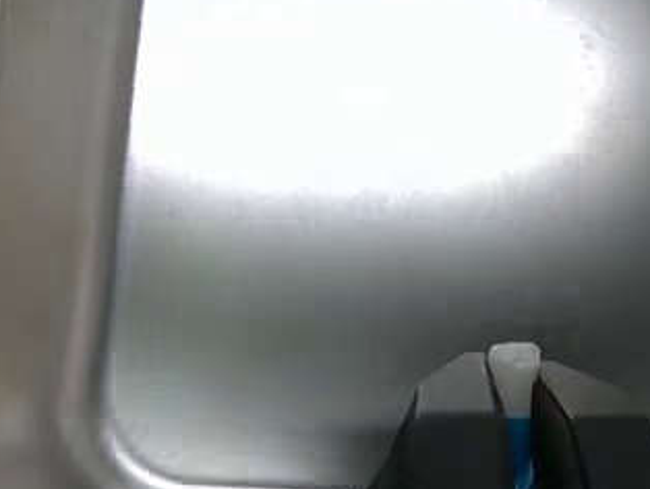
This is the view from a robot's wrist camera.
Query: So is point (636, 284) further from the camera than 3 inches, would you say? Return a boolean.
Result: True
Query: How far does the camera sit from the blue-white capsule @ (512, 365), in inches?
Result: Around 3.8 inches.
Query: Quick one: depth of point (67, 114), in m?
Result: Around 0.173 meters.
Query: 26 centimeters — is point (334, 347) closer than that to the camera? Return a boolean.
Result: True
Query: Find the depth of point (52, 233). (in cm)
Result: Around 16.8 centimeters.
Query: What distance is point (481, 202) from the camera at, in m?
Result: Around 0.165 meters.
